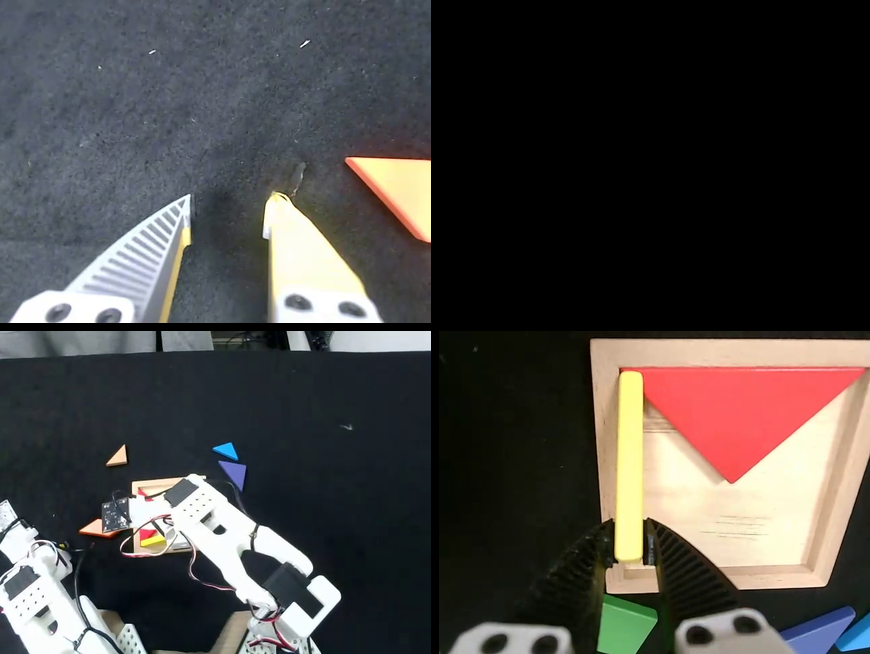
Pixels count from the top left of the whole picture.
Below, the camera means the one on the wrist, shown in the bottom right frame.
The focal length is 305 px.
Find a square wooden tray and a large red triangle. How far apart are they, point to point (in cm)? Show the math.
Square wooden tray: at (708, 351), depth: about 11.9 cm
Large red triangle: at (742, 411), depth: about 12.8 cm
Offset in the image plane: about 2.6 cm
Depth offset = 12.8 - 11.9 = 0.9 cm
Straight-line distance = sqrt(offset in the image plane^2 + depth offset^2) = sqrt(2.6^2 + 0.9^2) = 2.8 cm
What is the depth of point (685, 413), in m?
0.127
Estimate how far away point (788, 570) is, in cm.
17.2
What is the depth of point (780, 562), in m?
0.171
